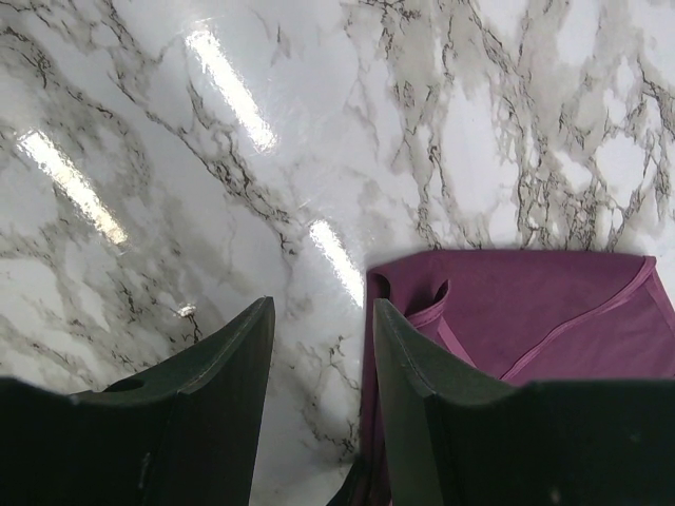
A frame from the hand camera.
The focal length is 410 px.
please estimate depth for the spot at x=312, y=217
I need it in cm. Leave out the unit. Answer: 23.2
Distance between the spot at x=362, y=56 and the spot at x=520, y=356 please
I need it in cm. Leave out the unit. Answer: 24.1
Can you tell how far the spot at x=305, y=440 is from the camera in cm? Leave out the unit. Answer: 27.6
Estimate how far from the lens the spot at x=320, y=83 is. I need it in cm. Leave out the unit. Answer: 21.3
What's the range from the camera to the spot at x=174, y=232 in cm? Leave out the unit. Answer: 21.2
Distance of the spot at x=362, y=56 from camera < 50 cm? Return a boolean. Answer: true
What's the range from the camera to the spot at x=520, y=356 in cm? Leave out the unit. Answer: 31.2
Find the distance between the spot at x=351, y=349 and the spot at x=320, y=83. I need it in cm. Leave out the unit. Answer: 15.9
